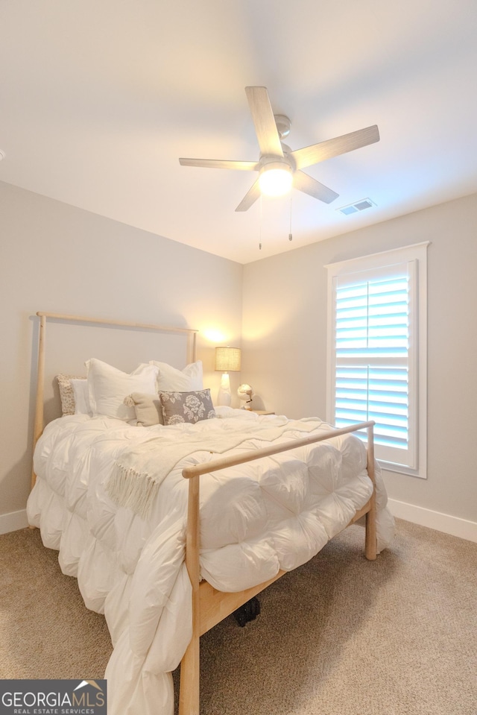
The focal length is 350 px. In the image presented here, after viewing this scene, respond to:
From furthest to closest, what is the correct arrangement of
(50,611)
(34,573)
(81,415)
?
1. (81,415)
2. (34,573)
3. (50,611)

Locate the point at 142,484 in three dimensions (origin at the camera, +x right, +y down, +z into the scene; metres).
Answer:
(-0.40, 0.53, 1.46)

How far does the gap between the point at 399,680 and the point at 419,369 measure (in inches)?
84.4

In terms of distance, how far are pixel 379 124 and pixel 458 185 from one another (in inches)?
41.1

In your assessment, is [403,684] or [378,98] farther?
[378,98]

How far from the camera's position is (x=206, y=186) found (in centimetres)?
261

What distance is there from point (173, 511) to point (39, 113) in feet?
7.15

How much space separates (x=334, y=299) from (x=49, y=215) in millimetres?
2662

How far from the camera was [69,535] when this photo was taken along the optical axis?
1.91 m

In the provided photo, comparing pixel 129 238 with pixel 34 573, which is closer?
pixel 34 573

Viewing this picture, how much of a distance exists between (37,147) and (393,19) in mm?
2050

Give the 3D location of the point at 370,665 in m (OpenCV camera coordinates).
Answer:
(0.54, 1.27, 1.44)

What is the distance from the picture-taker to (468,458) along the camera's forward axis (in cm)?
268

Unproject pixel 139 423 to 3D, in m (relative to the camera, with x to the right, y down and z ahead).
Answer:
(-0.72, 0.48, 2.55)

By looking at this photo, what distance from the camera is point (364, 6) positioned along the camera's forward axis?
135 centimetres

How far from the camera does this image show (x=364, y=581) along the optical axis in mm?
2018

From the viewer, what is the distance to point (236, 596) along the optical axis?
1339 millimetres

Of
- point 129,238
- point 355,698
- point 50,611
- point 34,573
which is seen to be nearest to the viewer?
point 355,698

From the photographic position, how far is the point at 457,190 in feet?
8.77

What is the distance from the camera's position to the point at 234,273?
174 inches

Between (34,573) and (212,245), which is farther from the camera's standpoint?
(212,245)

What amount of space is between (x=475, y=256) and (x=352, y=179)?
3.74ft

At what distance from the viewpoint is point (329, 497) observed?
1.86 metres
